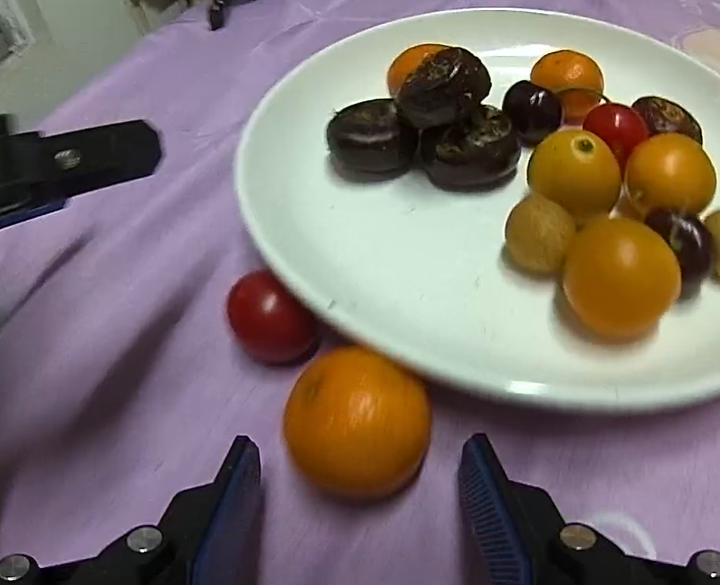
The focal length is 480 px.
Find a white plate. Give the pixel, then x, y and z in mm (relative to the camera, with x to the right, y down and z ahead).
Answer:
[410, 277], at (18, -5, 167)

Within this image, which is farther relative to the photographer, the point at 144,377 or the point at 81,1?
the point at 81,1

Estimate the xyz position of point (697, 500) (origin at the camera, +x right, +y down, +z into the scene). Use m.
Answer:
(0.101, 0.060, 0.106)

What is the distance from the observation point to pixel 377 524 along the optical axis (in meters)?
0.122

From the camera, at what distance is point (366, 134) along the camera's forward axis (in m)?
0.190

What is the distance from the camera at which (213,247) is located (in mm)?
202

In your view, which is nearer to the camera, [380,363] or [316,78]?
[380,363]

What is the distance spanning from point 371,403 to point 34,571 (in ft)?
0.270

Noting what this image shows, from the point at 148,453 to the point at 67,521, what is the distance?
4.3cm

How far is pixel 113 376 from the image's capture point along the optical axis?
0.549 feet

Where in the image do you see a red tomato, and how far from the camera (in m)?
(269, 315), 0.147 m

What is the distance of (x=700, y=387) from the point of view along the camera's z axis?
9.5 centimetres

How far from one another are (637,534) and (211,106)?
32.0 cm

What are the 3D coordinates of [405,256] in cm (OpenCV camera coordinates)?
(1.6, -1.3, 17.3)

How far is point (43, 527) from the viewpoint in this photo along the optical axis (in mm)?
130

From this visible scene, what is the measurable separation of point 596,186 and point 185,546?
156 millimetres

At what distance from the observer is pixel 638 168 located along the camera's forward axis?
151mm

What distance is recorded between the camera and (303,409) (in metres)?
0.115

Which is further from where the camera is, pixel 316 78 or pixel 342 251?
pixel 316 78
